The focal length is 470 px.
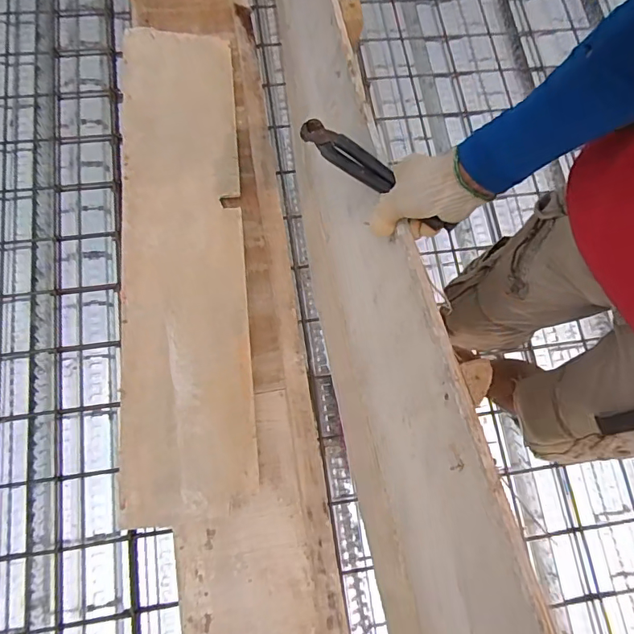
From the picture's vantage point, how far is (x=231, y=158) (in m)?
1.280

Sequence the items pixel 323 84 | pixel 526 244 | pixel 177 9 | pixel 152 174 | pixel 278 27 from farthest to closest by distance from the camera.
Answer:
pixel 278 27 > pixel 177 9 > pixel 152 174 > pixel 323 84 > pixel 526 244

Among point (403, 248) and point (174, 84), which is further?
point (174, 84)

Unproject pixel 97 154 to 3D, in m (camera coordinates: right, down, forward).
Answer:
(-0.646, -0.478, 1.399)

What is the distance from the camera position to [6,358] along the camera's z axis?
1.162 m

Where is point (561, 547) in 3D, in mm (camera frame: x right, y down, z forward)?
(584, 550, 1128)

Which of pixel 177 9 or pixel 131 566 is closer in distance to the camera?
pixel 131 566

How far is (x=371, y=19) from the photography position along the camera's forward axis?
150.0cm

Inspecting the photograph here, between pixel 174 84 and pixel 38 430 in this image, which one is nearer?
pixel 38 430

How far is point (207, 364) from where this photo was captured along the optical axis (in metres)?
1.110

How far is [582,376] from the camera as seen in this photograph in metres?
0.626

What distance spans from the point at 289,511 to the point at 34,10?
167.5cm

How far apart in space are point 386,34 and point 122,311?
3.922ft

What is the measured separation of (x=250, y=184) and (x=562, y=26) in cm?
117.9

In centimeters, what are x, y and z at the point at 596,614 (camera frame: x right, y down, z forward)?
(65.3, 69.4, 110.4)

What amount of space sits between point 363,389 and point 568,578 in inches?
30.52

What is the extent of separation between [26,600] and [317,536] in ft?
2.117

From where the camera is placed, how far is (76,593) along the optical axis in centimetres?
108.0

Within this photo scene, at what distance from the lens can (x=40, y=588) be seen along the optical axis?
3.444 feet

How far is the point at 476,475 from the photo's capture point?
1.576ft

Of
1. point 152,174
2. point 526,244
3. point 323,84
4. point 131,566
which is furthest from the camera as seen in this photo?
point 152,174

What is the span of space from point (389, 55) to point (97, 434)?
142.3 cm

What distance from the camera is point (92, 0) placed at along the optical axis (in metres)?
1.507
